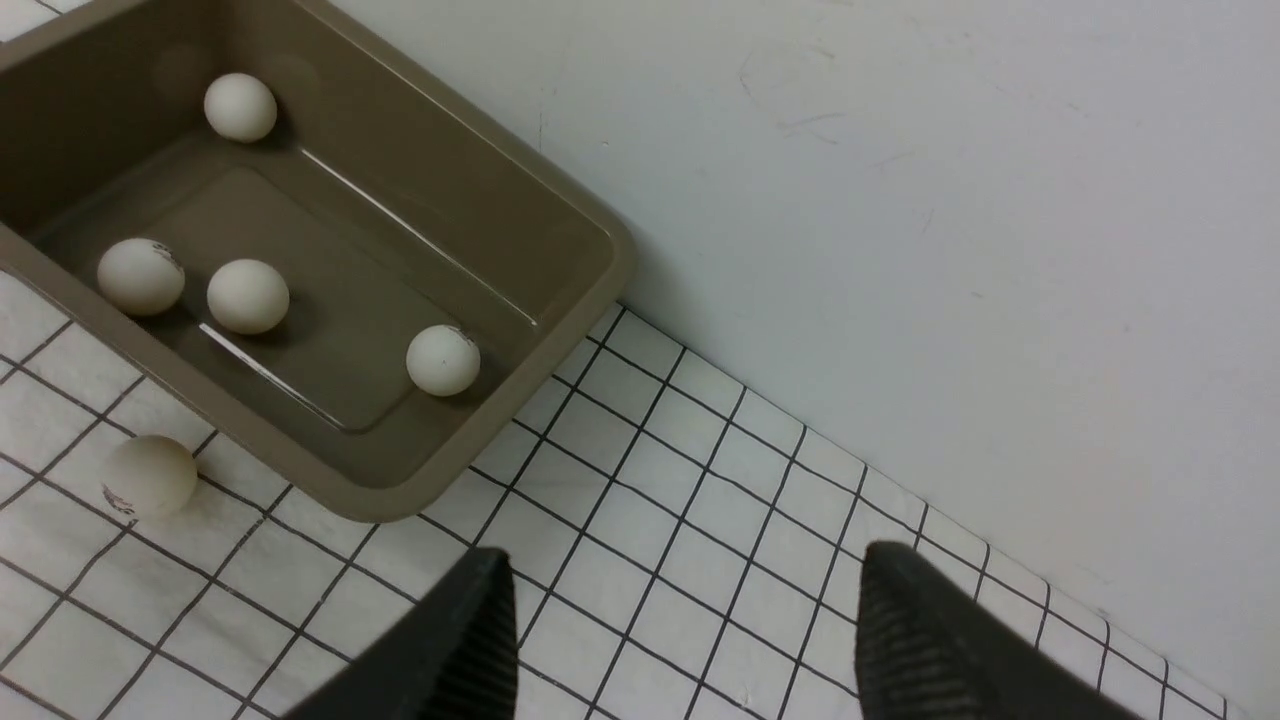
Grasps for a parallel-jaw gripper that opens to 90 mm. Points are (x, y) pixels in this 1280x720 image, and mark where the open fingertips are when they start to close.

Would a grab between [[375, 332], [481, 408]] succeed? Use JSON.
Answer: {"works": false, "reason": "blocked"}

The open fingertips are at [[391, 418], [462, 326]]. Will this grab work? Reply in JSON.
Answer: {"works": true}

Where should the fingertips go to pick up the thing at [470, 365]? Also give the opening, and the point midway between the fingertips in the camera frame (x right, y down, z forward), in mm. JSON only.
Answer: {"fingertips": [[389, 422], [487, 335]], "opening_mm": 81, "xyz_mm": [-124, 0, 517]}

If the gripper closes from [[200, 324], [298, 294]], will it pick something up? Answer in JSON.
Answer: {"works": true}

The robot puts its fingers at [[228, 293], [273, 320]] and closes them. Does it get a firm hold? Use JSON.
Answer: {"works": false, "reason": "too_narrow"}

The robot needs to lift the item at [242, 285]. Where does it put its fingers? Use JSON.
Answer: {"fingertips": [[188, 312], [309, 306]]}

